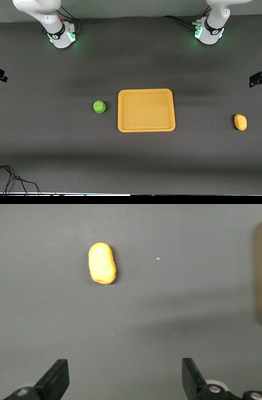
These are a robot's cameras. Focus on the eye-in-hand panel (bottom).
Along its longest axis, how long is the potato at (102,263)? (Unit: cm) 9.1 cm
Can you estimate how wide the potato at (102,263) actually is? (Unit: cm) 5.9 cm
